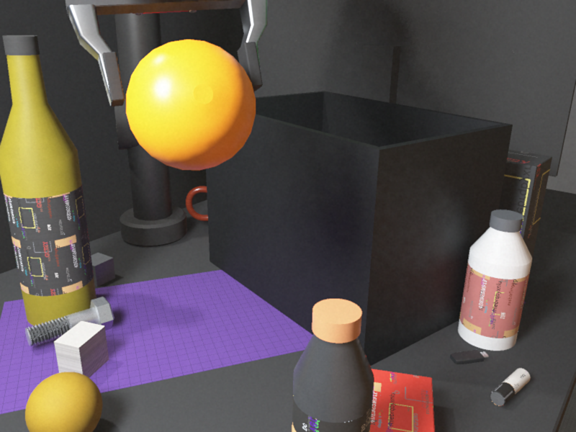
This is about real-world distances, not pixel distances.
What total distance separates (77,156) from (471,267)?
42.6 cm

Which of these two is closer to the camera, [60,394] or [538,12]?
[60,394]

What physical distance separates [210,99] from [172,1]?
7.2 centimetres

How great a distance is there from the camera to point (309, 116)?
2.509 ft

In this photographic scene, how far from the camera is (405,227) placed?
1.620 ft

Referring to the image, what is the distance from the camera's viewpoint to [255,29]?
32.4 centimetres

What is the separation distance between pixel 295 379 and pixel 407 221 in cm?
21.5

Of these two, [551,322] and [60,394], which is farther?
[551,322]

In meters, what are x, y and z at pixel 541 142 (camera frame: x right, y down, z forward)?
(0.361, -0.104, 0.758)

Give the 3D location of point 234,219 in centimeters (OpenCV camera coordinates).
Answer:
(-6.7, 0.4, 66.1)

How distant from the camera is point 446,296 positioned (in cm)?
57.6

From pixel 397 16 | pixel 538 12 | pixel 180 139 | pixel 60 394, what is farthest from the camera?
pixel 397 16

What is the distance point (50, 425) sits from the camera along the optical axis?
39.4cm

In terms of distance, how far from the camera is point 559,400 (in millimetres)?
483

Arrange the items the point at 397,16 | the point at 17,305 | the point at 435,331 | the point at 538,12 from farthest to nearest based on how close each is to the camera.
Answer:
the point at 397,16 → the point at 538,12 → the point at 17,305 → the point at 435,331

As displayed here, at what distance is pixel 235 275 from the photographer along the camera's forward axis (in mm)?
688

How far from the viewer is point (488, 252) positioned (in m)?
0.53

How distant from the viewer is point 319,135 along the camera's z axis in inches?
19.63

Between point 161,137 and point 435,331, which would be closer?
point 161,137

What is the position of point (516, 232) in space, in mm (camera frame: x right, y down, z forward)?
(227, 16, 527)

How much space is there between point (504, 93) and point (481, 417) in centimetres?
49.1

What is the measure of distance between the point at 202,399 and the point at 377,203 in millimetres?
234

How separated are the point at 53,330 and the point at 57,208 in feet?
0.41
